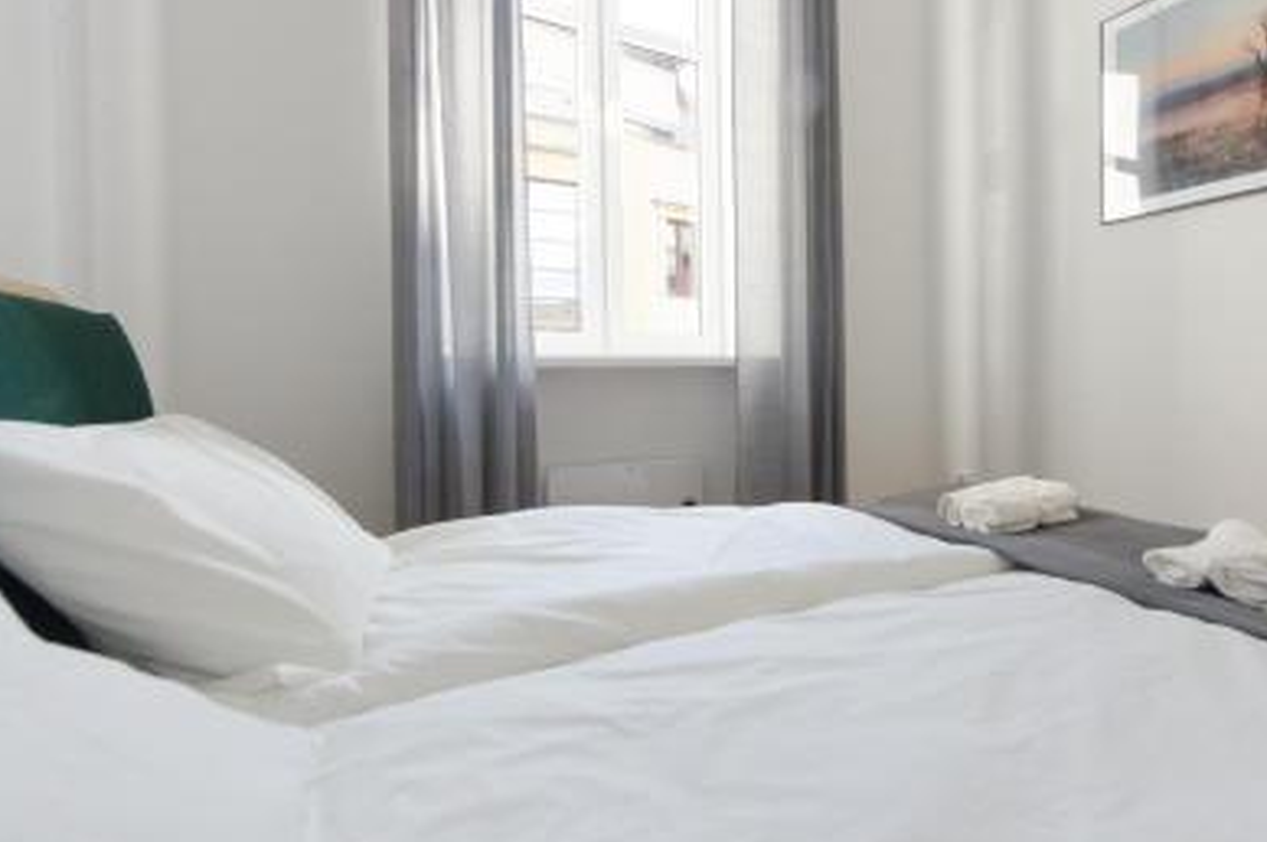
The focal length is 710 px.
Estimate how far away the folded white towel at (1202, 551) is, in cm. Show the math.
Edge pixels: (1151, 577), (1262, 534)
Actual size ≈ 16.1 cm
Apparent size = √((1262 − 1151)² + (577 − 534)²) = 119 px
Depth = focal length × actual size / apparent size = 710 × 16.1 / 119 = 96.1 cm
